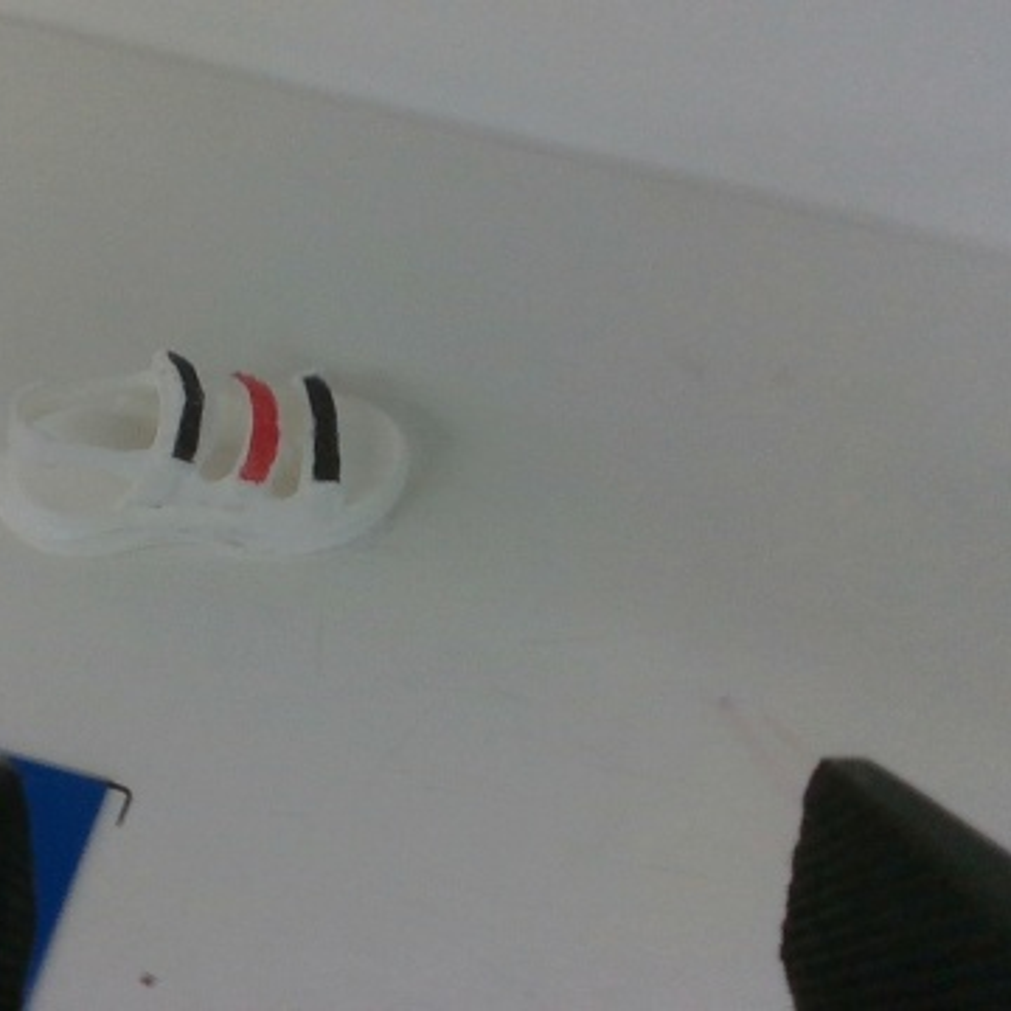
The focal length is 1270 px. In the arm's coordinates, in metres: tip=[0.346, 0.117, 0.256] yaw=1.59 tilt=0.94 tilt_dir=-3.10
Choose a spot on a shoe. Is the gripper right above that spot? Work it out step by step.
Shoe: at (200, 461)
Going straight down, the gripper lands: below the picture
Gap right in the picture ≈ -0.059 m
Gap up in the picture ≈ 0.186 m
Picture right, in the arm's axes = (cos(yaw), sin(yaw)) = (cos(1.59), sin(1.59)) = (-0.019, 1.000)
Picture up, in the arm's axes = (-sin(yaw), cos(yaw)) = (-1.000, -0.019)
Move = gap right · picture right + gap up · picture up = -0.059 · (-0.019, 1.000) + 0.186 · (-1.000, -0.019) = (-0.185, -0.063) m
New position = tip + move = (0.346, 0.117) + (-0.185, -0.063) = (0.161, 0.054) m
Distance to move = √((-0.185)² + (-0.063)²) = 0.195 m
Lined up (within 0.02 m)? 0.195 ≥ 0.02, so no
